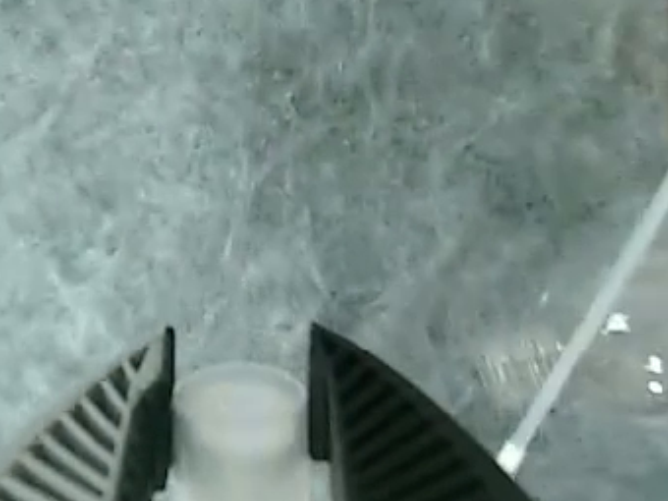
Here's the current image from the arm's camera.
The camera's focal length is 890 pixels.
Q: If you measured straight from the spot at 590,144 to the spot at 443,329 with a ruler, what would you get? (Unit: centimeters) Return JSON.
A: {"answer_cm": 5.0}
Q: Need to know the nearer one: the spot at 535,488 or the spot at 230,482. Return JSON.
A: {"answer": "spot at 230,482"}
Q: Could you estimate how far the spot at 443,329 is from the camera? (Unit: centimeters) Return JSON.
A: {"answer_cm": 19.3}
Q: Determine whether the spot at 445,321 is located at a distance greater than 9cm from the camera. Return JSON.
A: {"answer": true}
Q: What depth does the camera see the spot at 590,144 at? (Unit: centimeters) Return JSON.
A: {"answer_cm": 19.0}
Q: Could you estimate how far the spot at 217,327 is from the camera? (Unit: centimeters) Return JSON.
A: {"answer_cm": 19.3}
